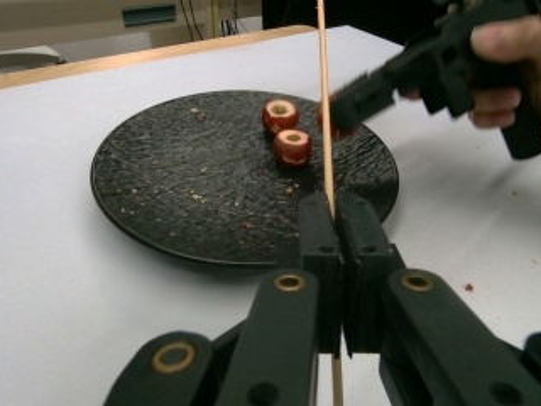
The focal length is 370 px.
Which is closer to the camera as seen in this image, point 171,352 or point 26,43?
point 171,352

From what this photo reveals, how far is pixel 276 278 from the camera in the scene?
0.073 meters

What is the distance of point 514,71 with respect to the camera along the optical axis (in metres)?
0.222

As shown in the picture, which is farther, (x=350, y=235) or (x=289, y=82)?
(x=289, y=82)

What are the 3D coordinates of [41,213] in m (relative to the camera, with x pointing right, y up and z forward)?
(-0.144, -0.007, 0.240)

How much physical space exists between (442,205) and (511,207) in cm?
5.5

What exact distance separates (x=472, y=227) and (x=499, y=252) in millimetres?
25

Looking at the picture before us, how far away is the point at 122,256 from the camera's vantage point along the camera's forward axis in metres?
0.217

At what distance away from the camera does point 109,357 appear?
0.172 m

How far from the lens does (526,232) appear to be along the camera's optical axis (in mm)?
247

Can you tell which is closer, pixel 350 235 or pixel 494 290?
pixel 350 235

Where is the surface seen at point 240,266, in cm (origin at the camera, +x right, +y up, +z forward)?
(-1.5, -3.2, 18.8)

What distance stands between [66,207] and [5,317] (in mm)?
80

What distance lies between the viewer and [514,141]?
241mm

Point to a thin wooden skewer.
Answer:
(325, 102)

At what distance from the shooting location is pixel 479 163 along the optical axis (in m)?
0.314

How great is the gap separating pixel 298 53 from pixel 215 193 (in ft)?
1.070

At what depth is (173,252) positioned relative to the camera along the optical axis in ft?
0.621
